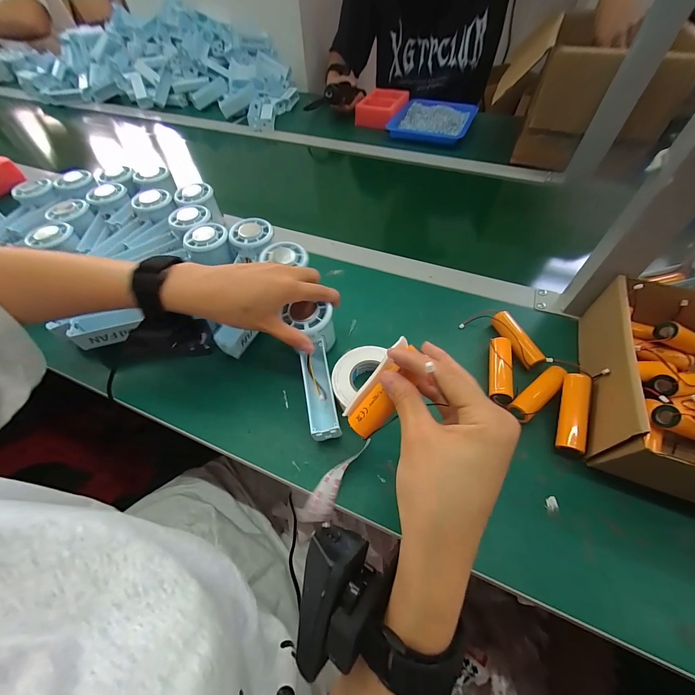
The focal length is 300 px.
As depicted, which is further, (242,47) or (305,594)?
(242,47)

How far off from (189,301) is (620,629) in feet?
1.32

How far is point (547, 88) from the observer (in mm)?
506

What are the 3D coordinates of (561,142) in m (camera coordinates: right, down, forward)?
(0.385, -0.368, 0.547)

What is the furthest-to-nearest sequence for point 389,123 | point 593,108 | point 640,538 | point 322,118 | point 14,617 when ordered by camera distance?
point 322,118 > point 389,123 > point 593,108 > point 640,538 > point 14,617

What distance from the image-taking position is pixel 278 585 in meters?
0.33

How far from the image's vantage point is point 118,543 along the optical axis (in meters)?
0.18

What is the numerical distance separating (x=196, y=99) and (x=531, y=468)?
1100mm

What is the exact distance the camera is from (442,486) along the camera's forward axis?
14.8 centimetres

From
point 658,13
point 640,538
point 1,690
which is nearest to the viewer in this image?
point 1,690

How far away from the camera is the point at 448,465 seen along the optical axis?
0.15m

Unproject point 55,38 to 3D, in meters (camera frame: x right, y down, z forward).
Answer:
(-1.127, -1.190, 1.175)

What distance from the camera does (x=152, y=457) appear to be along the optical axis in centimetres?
46.5

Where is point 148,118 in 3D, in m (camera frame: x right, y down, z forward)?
(-0.543, -0.623, 0.831)

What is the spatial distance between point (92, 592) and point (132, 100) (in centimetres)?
119.6

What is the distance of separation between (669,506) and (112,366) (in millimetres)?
564

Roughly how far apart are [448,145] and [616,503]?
2.245ft

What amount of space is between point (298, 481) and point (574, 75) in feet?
2.33

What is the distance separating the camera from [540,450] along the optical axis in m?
0.28

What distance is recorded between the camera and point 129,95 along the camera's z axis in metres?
0.87

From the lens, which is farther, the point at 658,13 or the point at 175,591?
the point at 658,13

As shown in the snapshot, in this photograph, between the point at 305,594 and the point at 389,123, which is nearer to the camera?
the point at 305,594

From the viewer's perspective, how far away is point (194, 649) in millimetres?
163
